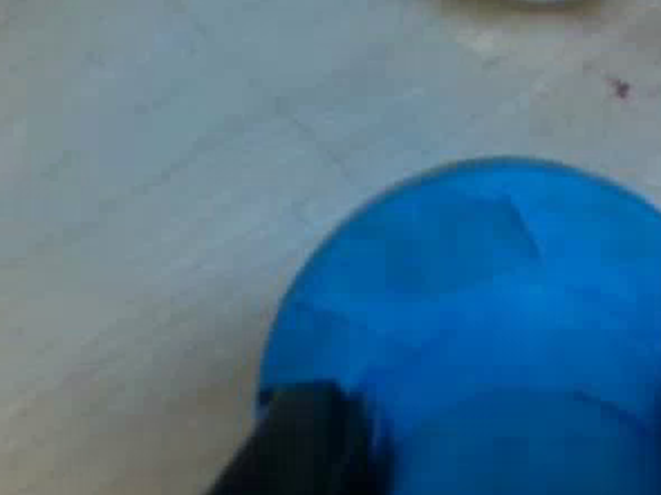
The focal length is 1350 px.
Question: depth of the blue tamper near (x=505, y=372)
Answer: 4.3 in

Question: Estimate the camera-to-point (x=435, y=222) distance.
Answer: 4.9 in

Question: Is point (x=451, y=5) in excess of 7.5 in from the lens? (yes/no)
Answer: yes

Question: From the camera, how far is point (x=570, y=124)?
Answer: 10.8 in

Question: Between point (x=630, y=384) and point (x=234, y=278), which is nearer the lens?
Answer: point (x=630, y=384)

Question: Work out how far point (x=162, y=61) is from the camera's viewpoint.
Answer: 10.7 in

